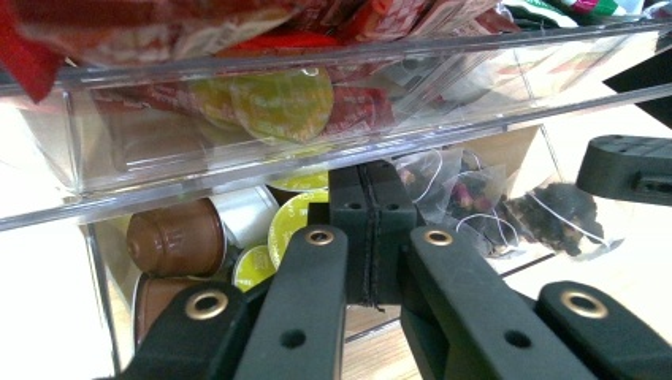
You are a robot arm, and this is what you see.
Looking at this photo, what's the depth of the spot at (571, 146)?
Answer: 40.1 centimeters
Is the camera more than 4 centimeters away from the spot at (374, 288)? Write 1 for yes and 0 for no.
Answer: 1
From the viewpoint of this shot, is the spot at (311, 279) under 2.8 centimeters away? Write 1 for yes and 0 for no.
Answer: 0
